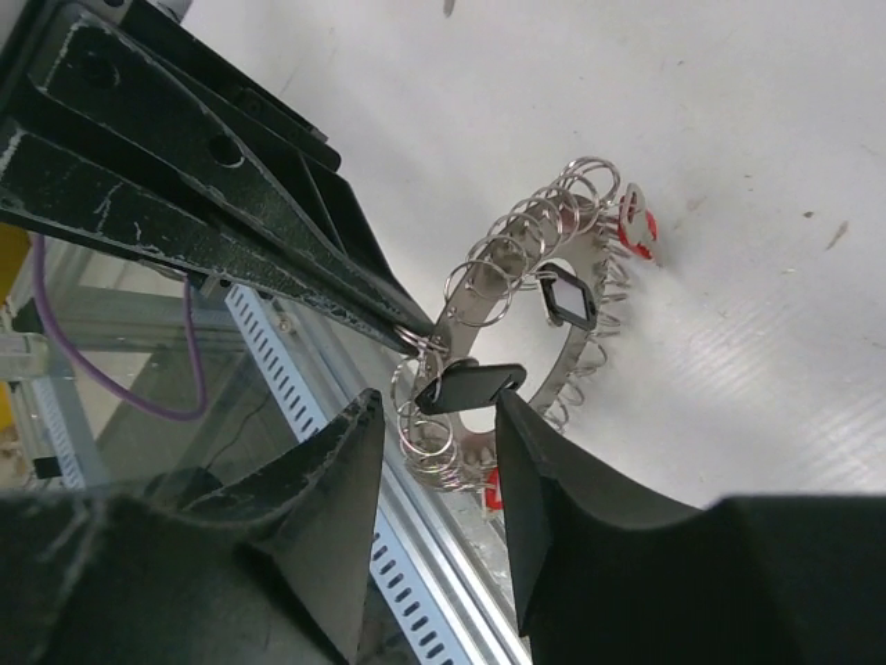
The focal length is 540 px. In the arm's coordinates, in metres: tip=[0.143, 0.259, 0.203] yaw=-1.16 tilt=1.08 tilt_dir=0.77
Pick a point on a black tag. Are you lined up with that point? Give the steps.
Black tag: at (465, 387)
Spot straight below the gripper: (623, 391)
Offset right in the picture ≈ -0.011 m
Offset up in the picture ≈ 0.003 m
Picture right, in the arm's axes = (cos(yaw), sin(yaw)) = (cos(-1.16), sin(-1.16)) = (0.399, -0.917)
Picture up, in the arm's axes = (-sin(yaw), cos(yaw)) = (0.917, 0.399)
Move = offset right × picture right + offset up × picture up = -0.011 × (0.399, -0.917) + 0.003 × (0.917, 0.399) = (-0.002, 0.011) m
New position = tip + move = (0.143, 0.259) + (-0.002, 0.011) = (0.141, 0.270) m
Distance to move = √((-0.002)² + 0.011²) = 0.011 m
Lined up (within 0.02 m)? 0.011 < 0.02, so yes
